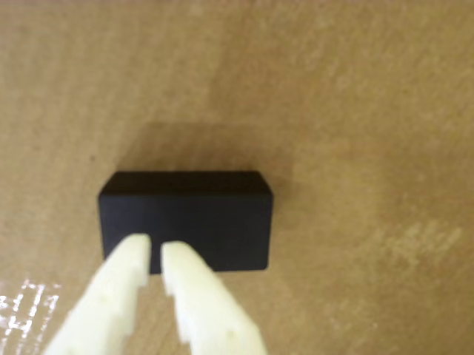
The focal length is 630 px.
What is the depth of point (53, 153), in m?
0.15
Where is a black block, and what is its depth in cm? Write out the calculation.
Pixel: (216, 211)
Edge pixels: (101, 222), (270, 222)
Apparent size = 270 - 101 = 169 px
True size ~ 3.9 cm
Depth = focal length * true size / apparent size = 630 * 3.9 / 169 = 14.5 cm
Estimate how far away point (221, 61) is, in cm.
15.1
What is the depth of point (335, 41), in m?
0.15
